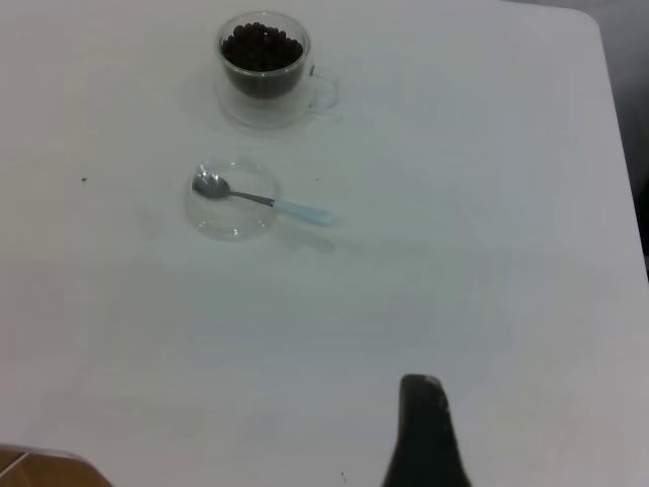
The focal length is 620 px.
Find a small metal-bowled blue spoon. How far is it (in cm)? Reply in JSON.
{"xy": [208, 185], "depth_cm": 56.4}
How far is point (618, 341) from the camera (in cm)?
50.5
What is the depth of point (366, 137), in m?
0.610
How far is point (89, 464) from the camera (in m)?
0.442
